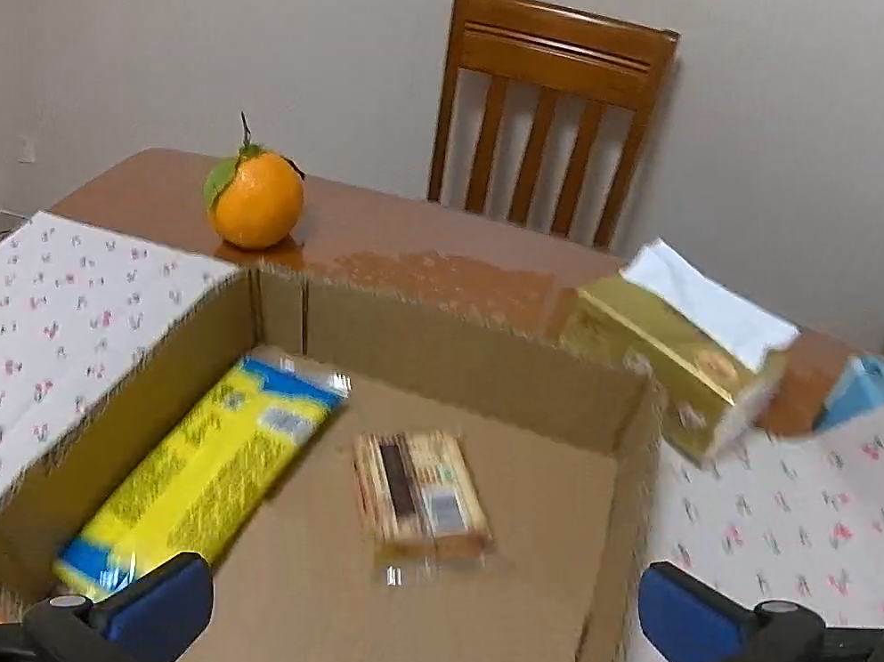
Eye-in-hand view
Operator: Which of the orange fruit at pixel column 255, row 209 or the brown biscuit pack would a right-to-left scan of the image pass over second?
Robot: The orange fruit
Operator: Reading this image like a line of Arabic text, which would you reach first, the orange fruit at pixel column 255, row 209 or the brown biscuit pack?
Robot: The brown biscuit pack
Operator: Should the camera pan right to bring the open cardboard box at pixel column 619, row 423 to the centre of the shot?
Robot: Yes
